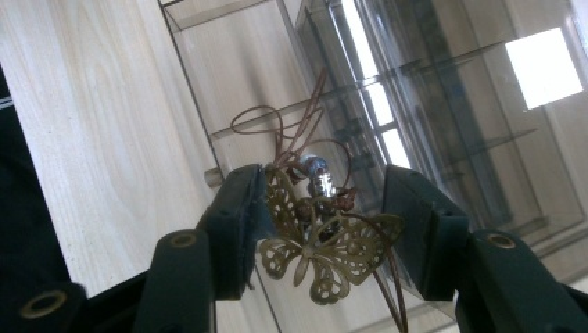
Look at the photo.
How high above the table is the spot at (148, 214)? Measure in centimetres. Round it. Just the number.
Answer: 0
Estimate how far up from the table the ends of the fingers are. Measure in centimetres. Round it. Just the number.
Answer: 14
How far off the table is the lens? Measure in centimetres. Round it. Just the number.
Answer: 25
